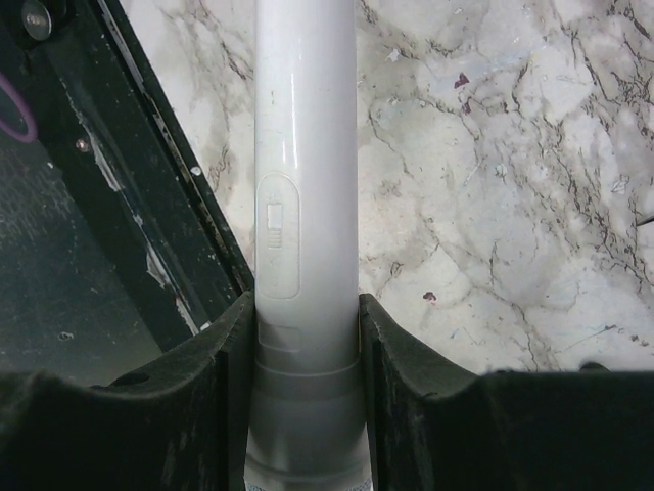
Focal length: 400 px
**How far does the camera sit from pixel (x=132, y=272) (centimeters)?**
It's roughly 39.7 centimeters from the lens.

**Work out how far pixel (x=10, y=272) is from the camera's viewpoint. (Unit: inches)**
Looks like 18.2 inches.

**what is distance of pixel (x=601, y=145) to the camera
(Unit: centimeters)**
About 23.7 centimeters from the camera.

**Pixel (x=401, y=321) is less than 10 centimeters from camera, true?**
No

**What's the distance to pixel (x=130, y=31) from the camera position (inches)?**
It's roughly 12.2 inches from the lens.

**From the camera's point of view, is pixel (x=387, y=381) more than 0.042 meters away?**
Yes

